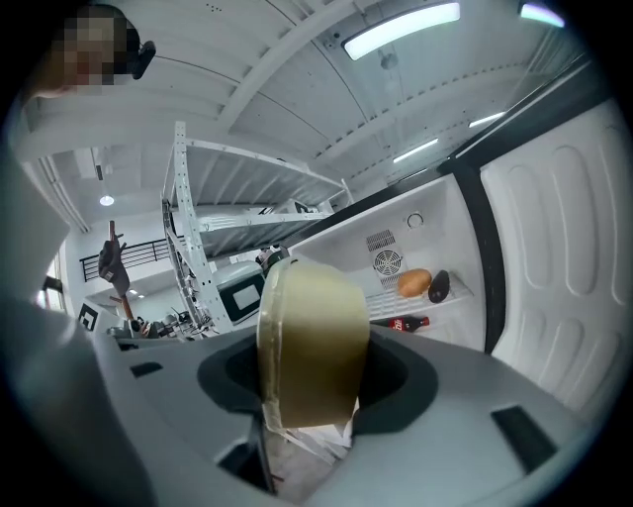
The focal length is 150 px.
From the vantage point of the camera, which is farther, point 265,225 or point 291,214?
point 291,214

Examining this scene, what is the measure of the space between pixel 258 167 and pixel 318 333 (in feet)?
3.508

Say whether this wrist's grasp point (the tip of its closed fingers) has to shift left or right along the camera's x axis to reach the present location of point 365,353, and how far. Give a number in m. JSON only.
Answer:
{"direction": "right", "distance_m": 0.036}

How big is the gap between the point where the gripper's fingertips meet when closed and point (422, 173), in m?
0.283

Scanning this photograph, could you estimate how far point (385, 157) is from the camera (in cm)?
345.1

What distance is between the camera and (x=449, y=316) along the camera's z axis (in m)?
0.345

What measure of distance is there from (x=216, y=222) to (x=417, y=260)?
698 mm

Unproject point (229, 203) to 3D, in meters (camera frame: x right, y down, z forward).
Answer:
(-0.741, -0.401, 1.147)

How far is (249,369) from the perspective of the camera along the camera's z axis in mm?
64

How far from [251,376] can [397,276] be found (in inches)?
18.62

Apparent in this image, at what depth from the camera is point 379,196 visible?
250mm

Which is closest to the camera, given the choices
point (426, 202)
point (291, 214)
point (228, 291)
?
point (426, 202)

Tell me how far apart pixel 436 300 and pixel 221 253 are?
1.165m

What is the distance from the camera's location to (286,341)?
64mm

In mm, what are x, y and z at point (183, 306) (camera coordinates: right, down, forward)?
(-4724, 1998, 4084)

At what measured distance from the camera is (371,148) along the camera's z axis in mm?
2814

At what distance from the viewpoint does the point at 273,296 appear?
0.072 meters

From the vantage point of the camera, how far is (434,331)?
354 mm

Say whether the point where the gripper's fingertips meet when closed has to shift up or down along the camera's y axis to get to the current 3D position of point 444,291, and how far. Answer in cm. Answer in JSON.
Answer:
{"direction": "down", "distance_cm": 3.4}

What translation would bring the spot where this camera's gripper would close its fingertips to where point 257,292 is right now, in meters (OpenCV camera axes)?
(-0.277, 0.151, 0.573)

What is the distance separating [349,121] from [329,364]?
9.353 ft

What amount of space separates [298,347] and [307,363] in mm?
11

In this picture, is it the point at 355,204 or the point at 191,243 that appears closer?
the point at 355,204

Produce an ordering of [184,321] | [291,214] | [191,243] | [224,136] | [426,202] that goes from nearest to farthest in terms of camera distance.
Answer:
[426,202] → [191,243] → [291,214] → [224,136] → [184,321]

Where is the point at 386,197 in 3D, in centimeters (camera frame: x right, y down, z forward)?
(12.4, -9.4, 24.5)

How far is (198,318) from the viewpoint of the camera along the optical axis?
0.733m

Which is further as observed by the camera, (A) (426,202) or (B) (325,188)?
(B) (325,188)
